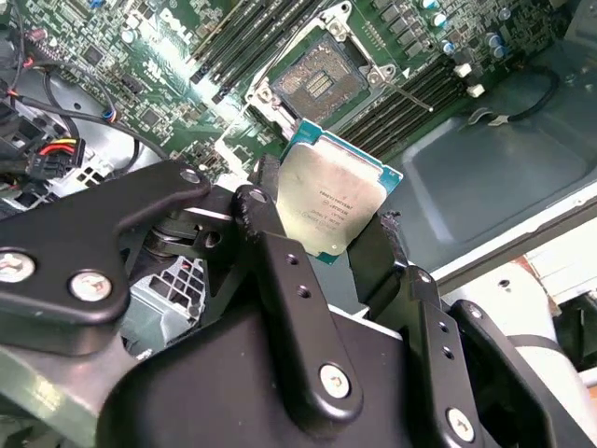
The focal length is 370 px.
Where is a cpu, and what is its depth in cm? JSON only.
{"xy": [338, 191], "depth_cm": 14.3}
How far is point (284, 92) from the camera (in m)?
0.288
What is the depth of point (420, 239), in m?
0.238
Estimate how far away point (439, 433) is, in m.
0.063
